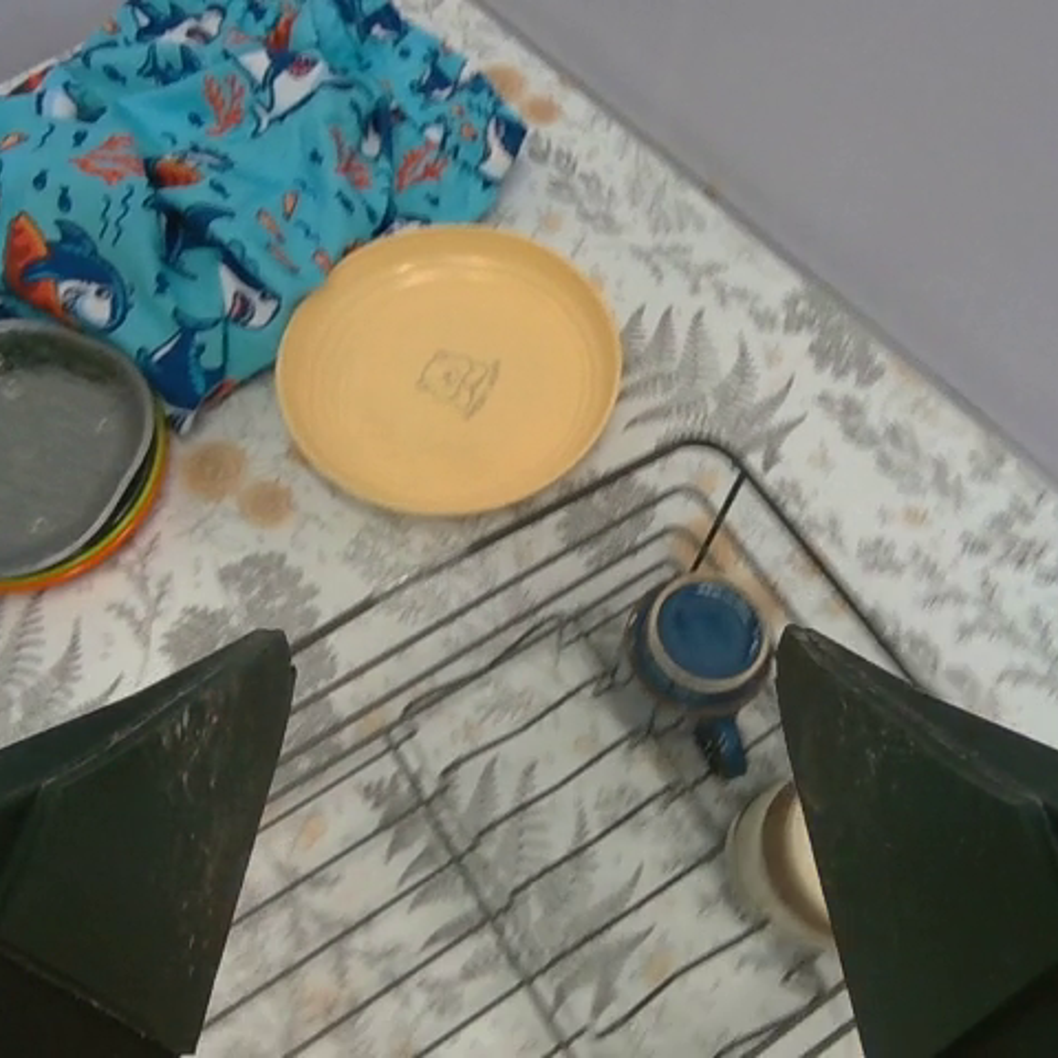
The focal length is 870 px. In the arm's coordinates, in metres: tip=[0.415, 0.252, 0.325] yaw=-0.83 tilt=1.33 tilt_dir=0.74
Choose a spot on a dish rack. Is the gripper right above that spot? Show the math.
Dish rack: at (488, 871)
Where the gripper would land: (522, 851)
Gap right in the image ≈ -0.017 m
Gap up in the image ≈ -0.009 m
Image right, in the arm's axes = (cos(yaw), sin(yaw)) = (cos(-0.83), sin(-0.83)) = (0.675, -0.738)
Image up, in the arm's axes = (-sin(yaw), cos(yaw)) = (0.738, 0.675)
Move = gap right × image right + gap up × image up = -0.017 × (0.675, -0.738) + (-0.009) × (0.738, 0.675) = (-0.018, 0.006) m
Goal = tip + move = (0.415, 0.252) + (-0.018, 0.006) = (0.397, 0.258) m
Distance to move = √((-0.018)² + 0.006²) = 0.019 m
Lined up (within 0.02 m)? 0.019 < 0.02, so yes
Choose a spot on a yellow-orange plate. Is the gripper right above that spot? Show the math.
Yellow-orange plate: at (448, 369)
Where the gripper would land: (522, 851)
Gap right in the image ≈ -0.049 m
Gap up in the image ≈ 0.274 m
Image right, in the arm's axes = (cos(yaw), sin(yaw)) = (cos(-0.83), sin(-0.83)) = (0.675, -0.738)
Image up, in the arm's axes = (-sin(yaw), cos(yaw)) = (0.738, 0.675)
Move = gap right × image right + gap up × image up = -0.049 × (0.675, -0.738) + 0.274 × (0.738, 0.675) = (0.169, 0.221) m
Goal = tip + move = (0.415, 0.252) + (0.169, 0.221) = (0.584, 0.473) m
Distance to move = √(0.169² + 0.221²) = 0.278 m
Lined up (within 0.02 m)? 0.278 ≥ 0.02, so no
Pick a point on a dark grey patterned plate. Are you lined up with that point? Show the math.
Dark grey patterned plate: at (7, 450)
Where the gripper would land: (522, 851)
Gap right in the image ≈ -0.291 m
Gap up in the image ≈ 0.205 m
Image right, in the arm's axes = (cos(yaw), sin(yaw)) = (cos(-0.83), sin(-0.83)) = (0.675, -0.738)
Image up, in the arm's axes = (-sin(yaw), cos(yaw)) = (0.738, 0.675)
Move = gap right × image right + gap up × image up = -0.291 × (0.675, -0.738) + 0.205 × (0.738, 0.675) = (-0.045, 0.353) m
Goal = tip + move = (0.415, 0.252) + (-0.045, 0.353) = (0.370, 0.605) m
Distance to move = √((-0.045)² + 0.353²) = 0.356 m
Lined up (within 0.02 m)? 0.356 ≥ 0.02, so no
